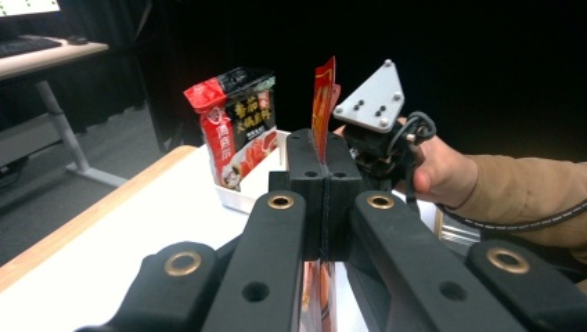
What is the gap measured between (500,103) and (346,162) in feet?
3.095

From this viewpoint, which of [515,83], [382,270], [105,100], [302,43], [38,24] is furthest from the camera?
[105,100]

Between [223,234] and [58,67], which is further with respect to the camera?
[58,67]

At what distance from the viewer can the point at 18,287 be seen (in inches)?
15.62

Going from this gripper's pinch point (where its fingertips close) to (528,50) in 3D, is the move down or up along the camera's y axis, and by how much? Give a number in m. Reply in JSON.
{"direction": "up", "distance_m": 0.287}

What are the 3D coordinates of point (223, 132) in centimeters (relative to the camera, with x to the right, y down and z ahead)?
(-10.5, -5.1, 45.1)

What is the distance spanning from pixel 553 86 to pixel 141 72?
1.512 meters

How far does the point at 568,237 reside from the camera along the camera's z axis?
1.106ft

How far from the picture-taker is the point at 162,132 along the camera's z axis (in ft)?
5.191

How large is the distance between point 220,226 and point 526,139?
2.860ft

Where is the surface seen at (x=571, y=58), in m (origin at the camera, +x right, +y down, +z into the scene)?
(0.666, -0.259, 0.717)

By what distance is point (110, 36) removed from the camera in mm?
2258

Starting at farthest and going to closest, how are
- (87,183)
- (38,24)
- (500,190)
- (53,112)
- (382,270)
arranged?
(38,24) → (87,183) → (53,112) → (500,190) → (382,270)

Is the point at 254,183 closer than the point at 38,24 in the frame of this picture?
Yes

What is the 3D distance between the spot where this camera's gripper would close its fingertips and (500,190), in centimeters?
31.1

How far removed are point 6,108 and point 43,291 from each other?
6.454 feet

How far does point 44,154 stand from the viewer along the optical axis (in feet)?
6.502

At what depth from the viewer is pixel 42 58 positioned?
1124 millimetres

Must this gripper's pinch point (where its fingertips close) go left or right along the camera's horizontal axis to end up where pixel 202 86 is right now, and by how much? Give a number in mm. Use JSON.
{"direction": "left", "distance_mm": 130}

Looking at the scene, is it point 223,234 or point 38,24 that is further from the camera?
point 38,24

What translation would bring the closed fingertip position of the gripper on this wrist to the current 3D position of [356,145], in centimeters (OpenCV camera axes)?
(5.5, -1.5, 17.9)

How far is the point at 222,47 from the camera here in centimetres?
133.3

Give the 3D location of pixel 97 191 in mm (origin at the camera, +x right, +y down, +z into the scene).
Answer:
(-1080, 139, 1645)

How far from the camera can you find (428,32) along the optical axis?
33.07 inches

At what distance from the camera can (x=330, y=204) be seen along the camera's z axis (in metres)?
0.086

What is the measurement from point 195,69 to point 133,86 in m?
1.364

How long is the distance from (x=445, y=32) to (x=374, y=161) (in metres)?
0.733
